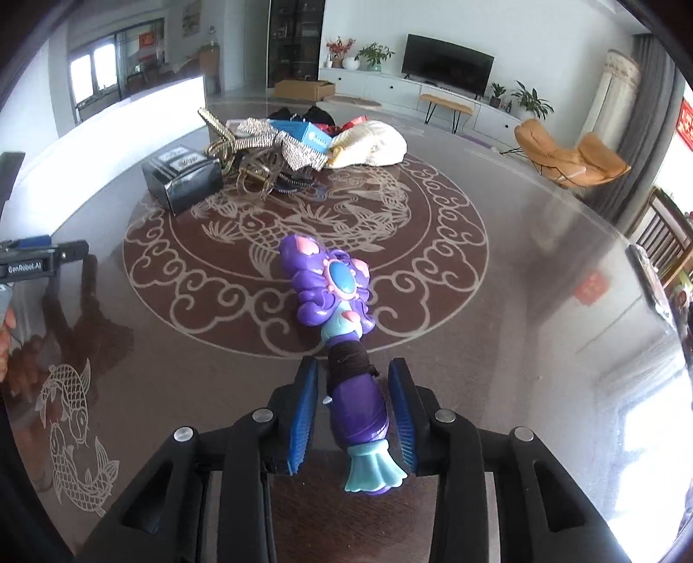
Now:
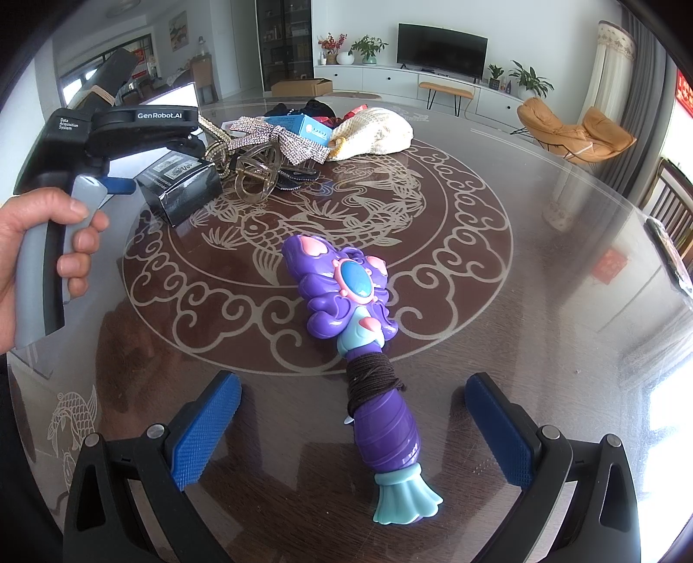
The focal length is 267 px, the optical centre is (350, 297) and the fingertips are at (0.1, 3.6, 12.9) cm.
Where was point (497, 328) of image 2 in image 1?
[465, 333]
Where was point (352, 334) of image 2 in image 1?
[335, 323]
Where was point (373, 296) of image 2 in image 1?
[355, 293]
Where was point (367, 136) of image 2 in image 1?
[363, 148]
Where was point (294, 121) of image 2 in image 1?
[297, 128]
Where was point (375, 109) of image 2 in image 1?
[374, 123]
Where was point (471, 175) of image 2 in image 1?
[457, 192]
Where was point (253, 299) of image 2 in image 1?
[247, 289]
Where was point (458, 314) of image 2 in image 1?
[430, 317]
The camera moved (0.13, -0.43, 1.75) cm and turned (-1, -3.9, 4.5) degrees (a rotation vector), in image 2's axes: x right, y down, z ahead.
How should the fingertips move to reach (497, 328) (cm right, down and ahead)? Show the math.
In image 1: (465, 333)
Lens distortion: too large to triangulate
Depth ≈ 13.2 cm
Right of the camera ≈ 8.2 cm
Down from the camera ≈ 1.8 cm
Offset = (right, down, depth) - fingertips = (8.2, 1.8, 13.2) - (0.1, 3.6, 12.9) = (8.1, -1.8, 0.3) cm
If I closed now, would that point be between the fingertips? no
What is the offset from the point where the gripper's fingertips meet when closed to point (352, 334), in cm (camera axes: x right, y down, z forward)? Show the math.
In image 1: (335, 323)
Lens distortion: small
With the camera's turn undone = (335, 323) rotated by (1, 3.9, -4.5) degrees = (355, 319)
Parallax in y = 319 - 334 = -15 px
Pixels from centre = 319 - 297 = 22 px
Depth = (focal length · move down - pixels from centre · move ahead) / parallax = (267 · (-0.43) - 22 · 1.75) / (-15) = (-114.81 - 38.5) / (-15) = -153.31 / (-15) = 10.2 cm
Right of the camera = (x - centre x) · depth / focal length = (352 - 350) · 10.2 / 267 = 0.1 cm
Down from the camera = (y - centre y) · depth / focal length = (334 - 297) · 10.2 / 267 = 1.4 cm
Offset = (right, down, depth) - fingertips = (0.1, 1.4, 10.2) - (0.1, 3.6, 12.9) = (0.0, -2.2, -2.7) cm
If I closed now, would that point be between the fingertips? no
